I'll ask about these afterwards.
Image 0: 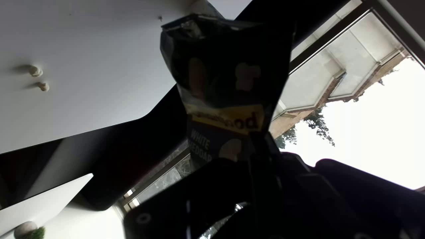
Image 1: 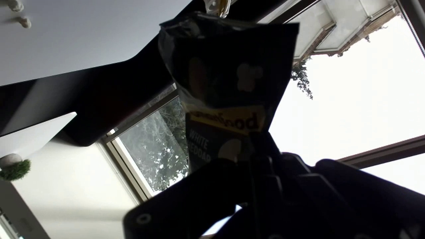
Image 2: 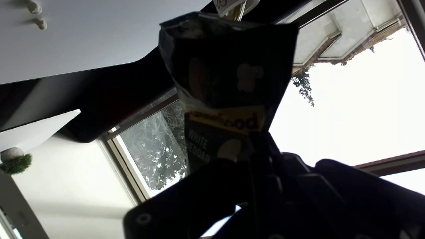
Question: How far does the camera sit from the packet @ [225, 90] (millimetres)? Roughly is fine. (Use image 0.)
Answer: 137mm

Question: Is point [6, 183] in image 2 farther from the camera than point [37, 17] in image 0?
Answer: yes

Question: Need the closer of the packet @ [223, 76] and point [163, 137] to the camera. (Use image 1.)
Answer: the packet @ [223, 76]

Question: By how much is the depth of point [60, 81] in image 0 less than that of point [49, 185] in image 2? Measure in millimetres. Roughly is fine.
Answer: 1356mm

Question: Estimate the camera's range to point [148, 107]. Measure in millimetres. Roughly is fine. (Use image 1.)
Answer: 1944mm

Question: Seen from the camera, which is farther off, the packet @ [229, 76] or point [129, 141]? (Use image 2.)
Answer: point [129, 141]

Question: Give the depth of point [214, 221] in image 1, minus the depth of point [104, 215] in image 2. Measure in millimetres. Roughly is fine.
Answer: -2005mm

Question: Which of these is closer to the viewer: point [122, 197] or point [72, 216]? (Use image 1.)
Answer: point [72, 216]

